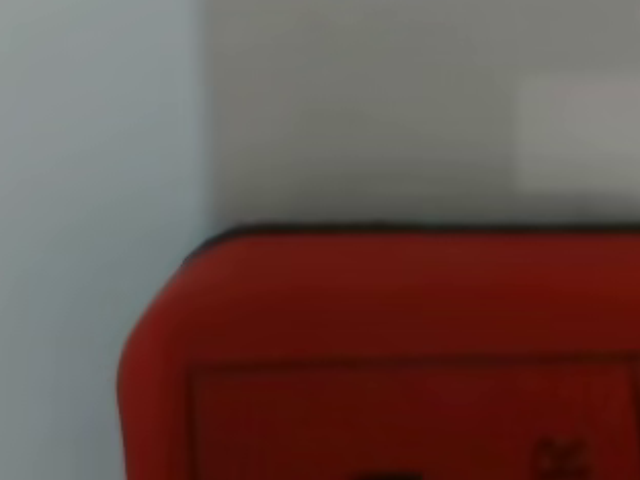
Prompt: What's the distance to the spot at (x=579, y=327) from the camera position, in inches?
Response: about 3 in

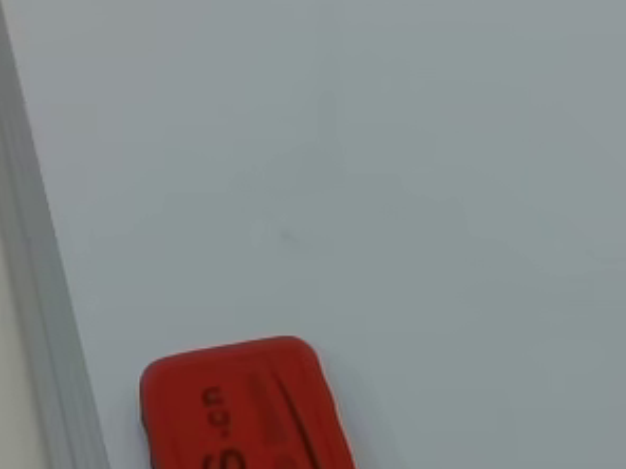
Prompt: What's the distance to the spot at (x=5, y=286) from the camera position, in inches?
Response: about 18 in

